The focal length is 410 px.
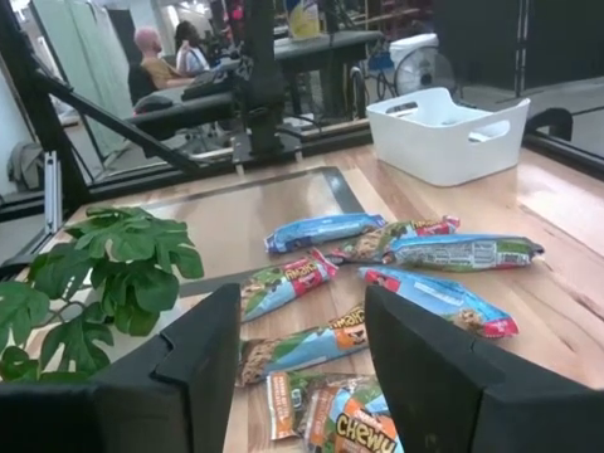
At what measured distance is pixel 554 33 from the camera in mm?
3458

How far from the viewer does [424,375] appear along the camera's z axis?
0.08 metres

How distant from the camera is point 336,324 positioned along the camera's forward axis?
30.8 centimetres

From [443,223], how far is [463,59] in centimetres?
396.9

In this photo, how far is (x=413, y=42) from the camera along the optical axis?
3.67 meters

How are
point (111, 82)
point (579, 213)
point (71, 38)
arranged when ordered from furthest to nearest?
point (111, 82) → point (71, 38) → point (579, 213)

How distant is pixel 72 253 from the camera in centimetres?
24.4

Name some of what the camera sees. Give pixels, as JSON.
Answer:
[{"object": "leafy plant sprig", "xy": [88, 290]}]

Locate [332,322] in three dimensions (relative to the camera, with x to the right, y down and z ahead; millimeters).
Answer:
(22, 73, 311)

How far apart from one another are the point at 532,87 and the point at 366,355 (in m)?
4.02

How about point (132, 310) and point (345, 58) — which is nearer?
point (132, 310)

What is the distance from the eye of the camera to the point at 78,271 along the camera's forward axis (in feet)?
0.77

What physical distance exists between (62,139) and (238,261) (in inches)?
17.51

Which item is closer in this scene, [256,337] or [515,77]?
[256,337]

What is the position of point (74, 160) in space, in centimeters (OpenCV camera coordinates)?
(-40.3, -11.7, 68.7)

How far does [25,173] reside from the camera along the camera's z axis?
3656mm

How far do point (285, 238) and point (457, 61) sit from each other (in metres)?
4.04

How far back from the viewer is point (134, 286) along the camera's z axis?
0.24 meters
